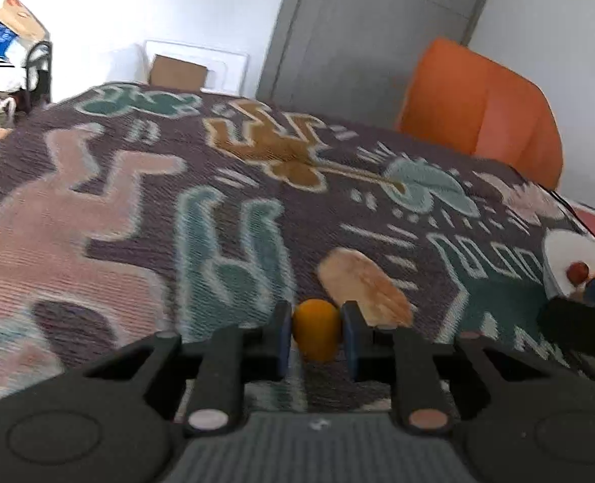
Prompt: Work out whether the white plate at pixel (563,251) or the surface at (108,284) is the more distant one.
Response: The white plate at pixel (563,251)

Prompt: What's the camera's distance to the small orange fruit at pixel (316,328)? Use centimeters.
Response: 13.1 centimetres

Prompt: How much is the distance from the small orange fruit at pixel (316,328) to the white plate at pixel (563,251)? Use centimeters.
Response: 29.4 centimetres

Prompt: What's the depth of the surface at (383,299) in this frame? Use centimeters.
Response: 20.2 centimetres

